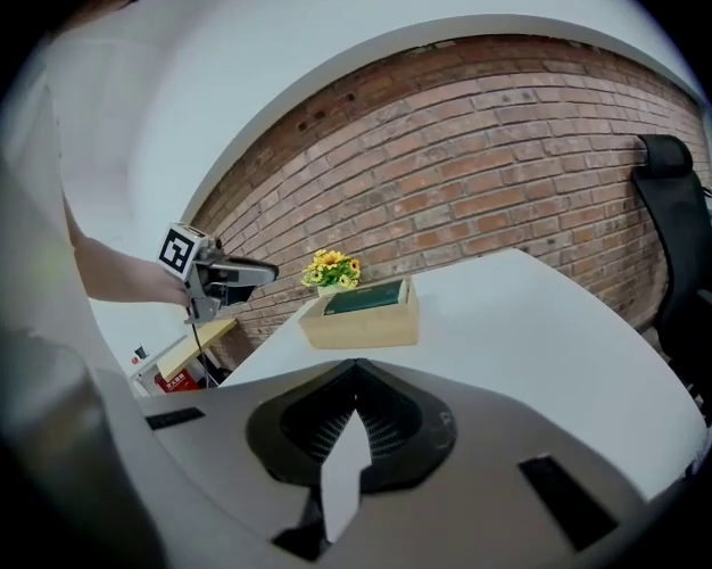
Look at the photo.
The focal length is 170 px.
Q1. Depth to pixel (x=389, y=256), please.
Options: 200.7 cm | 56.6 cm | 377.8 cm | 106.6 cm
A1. 56.6 cm

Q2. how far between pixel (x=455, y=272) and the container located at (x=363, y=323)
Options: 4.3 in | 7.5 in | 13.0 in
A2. 13.0 in

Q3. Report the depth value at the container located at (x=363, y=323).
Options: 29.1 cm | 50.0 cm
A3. 29.1 cm

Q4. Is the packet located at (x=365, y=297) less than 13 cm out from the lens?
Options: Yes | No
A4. No

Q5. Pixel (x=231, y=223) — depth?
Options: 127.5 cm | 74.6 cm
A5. 74.6 cm

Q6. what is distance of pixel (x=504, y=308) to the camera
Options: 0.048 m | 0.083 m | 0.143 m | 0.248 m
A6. 0.248 m

